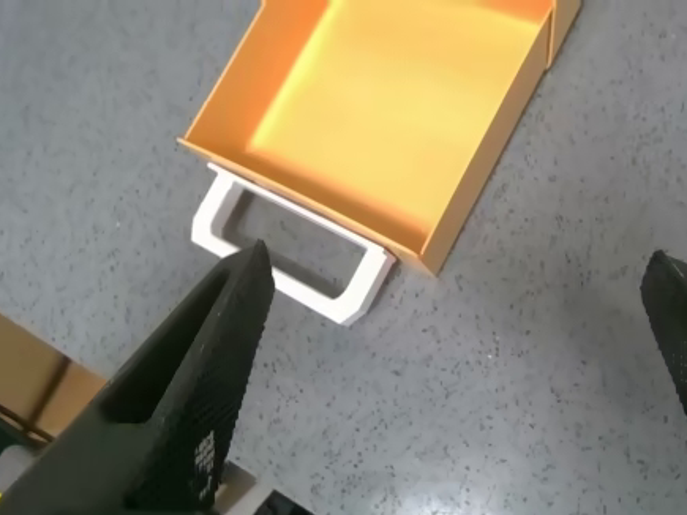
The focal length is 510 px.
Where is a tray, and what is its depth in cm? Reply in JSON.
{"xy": [375, 109], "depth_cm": 39.6}
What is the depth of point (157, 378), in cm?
8.7
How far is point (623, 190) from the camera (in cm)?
34.8
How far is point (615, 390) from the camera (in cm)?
32.2
